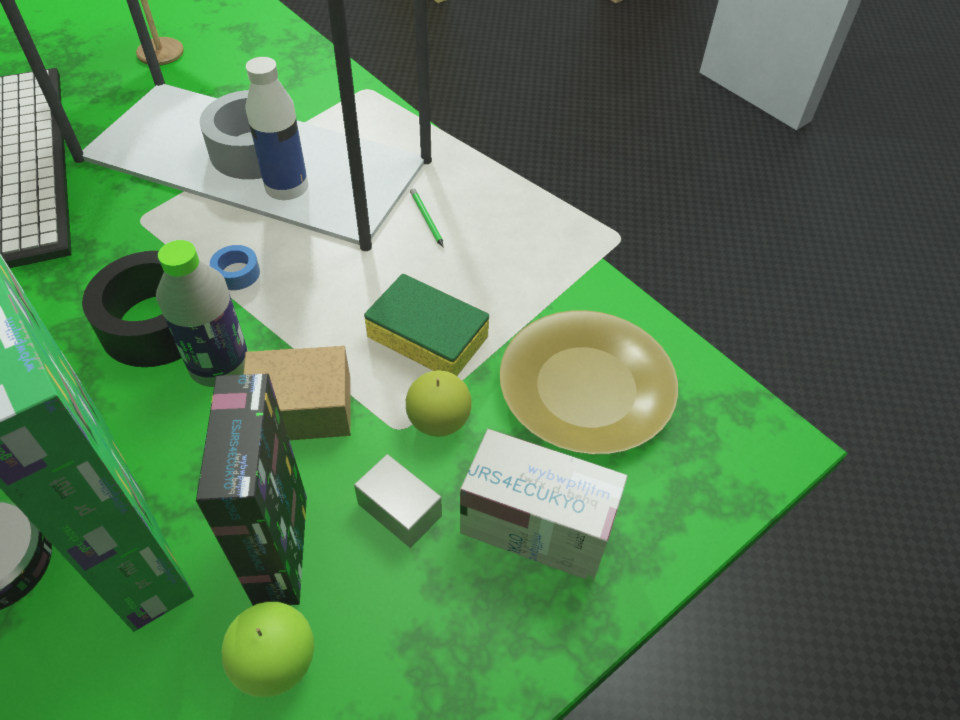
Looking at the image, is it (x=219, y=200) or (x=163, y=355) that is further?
(x=219, y=200)

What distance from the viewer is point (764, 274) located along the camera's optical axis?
68.18 inches

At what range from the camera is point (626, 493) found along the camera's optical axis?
2.299 feet

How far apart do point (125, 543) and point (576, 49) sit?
2.06 metres

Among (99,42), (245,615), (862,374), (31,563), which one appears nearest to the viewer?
(245,615)

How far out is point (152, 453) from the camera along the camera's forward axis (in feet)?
2.34

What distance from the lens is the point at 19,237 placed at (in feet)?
2.81

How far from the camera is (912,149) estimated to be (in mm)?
2015

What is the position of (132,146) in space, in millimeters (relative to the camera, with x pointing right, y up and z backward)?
(-421, 259, -967)

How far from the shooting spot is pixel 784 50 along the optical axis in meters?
1.96

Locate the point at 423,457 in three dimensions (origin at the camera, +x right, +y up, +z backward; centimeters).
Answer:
(-5.1, -8.8, -71.8)

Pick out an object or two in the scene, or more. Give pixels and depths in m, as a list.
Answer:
- box (540,504): 0.606 m

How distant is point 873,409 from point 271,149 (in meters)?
1.22

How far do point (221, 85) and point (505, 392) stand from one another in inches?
24.73

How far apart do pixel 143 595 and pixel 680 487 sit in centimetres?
44.6

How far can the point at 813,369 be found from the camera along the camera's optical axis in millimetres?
1574

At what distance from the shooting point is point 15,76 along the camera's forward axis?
103.5 cm

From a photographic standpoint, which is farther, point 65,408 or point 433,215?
point 433,215
